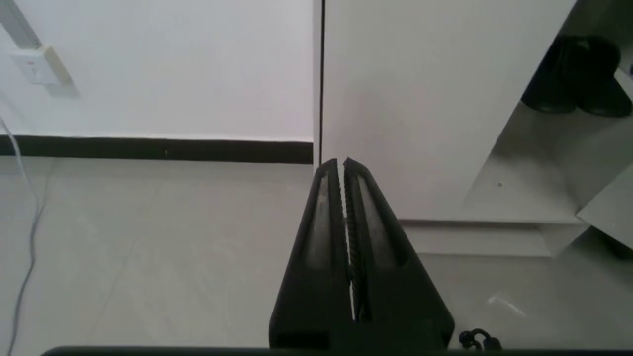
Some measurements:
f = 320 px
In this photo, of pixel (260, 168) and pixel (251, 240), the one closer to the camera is pixel (251, 240).
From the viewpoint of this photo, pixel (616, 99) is 414mm away.
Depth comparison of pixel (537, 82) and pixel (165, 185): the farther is pixel (165, 185).
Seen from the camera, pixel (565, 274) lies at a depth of 632mm.
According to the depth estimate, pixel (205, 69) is 623mm from the camera.
